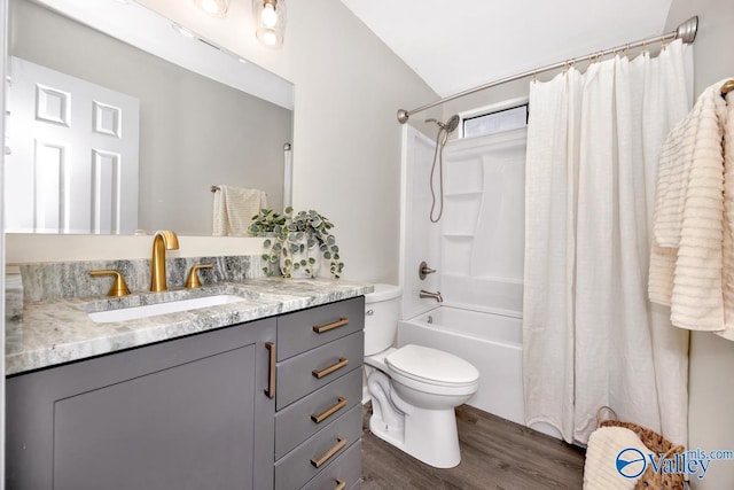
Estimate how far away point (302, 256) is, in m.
1.423
